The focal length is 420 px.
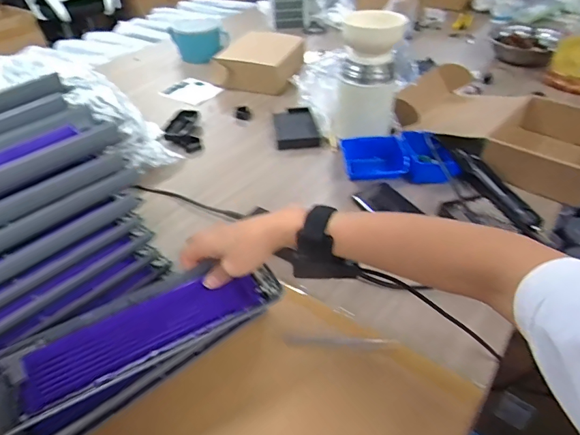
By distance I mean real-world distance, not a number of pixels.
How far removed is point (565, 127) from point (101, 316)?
97.6cm

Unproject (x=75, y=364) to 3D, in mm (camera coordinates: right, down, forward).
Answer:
(-212, 145, 413)

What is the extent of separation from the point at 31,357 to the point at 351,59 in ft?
2.251

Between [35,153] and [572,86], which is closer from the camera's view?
[35,153]

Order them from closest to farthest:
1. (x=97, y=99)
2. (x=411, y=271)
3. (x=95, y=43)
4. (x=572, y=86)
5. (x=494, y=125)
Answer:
(x=411, y=271)
(x=97, y=99)
(x=494, y=125)
(x=572, y=86)
(x=95, y=43)

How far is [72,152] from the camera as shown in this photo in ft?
1.439

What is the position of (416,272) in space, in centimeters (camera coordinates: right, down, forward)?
(11.0, 4.8, 37.3)

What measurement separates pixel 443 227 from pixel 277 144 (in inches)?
22.11

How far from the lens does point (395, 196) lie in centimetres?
72.9

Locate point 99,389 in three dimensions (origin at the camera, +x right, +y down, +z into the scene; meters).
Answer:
(-0.177, 0.160, 0.391)

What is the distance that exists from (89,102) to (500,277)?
669 mm

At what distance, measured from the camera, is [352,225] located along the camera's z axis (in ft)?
1.239

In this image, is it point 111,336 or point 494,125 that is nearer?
point 111,336

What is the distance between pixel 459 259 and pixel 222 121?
75.8cm

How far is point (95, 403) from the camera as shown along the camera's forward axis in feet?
1.285

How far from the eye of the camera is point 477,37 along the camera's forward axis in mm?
1533

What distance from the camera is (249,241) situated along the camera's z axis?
0.420 meters

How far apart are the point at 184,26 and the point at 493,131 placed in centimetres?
90.8

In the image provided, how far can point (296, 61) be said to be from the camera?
1.173 m

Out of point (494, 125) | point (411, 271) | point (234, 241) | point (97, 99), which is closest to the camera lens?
point (411, 271)

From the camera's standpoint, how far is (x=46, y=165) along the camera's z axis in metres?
0.433

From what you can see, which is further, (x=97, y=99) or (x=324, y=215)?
(x=97, y=99)

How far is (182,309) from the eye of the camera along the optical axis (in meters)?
0.458
